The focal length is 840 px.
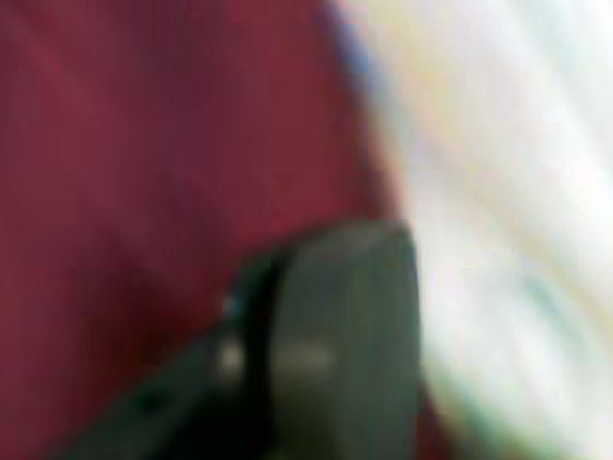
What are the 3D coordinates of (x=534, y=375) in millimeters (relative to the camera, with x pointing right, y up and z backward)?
(41, -26, -148)

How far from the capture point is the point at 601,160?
5.72 inches

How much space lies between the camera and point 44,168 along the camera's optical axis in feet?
0.569

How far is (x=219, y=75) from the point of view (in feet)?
0.552

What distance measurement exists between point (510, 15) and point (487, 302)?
0.052 m

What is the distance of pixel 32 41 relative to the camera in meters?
0.173

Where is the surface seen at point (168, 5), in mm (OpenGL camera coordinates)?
(-22, 40, -170)

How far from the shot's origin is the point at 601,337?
0.470ft

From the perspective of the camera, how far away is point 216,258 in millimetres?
167

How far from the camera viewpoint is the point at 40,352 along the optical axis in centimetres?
17.5

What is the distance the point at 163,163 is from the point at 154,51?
0.020 metres

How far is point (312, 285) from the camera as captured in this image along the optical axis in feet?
0.296

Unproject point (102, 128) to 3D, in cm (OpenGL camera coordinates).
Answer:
(-3.4, 1.7, -17.1)

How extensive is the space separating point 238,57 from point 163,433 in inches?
3.93

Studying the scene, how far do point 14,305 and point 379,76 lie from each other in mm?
79

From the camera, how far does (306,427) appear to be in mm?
86
